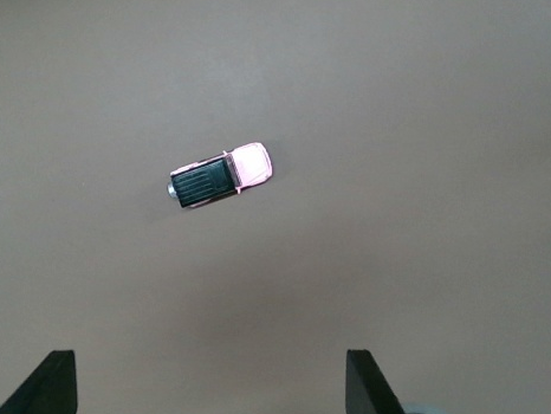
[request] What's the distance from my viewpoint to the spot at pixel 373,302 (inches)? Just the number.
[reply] 24.8
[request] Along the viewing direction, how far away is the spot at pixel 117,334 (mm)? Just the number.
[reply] 620
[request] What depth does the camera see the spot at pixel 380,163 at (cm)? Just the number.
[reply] 60.3
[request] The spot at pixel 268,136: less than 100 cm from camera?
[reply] yes
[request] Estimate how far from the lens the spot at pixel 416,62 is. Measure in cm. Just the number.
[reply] 58.6
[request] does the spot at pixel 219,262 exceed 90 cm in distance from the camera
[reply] no
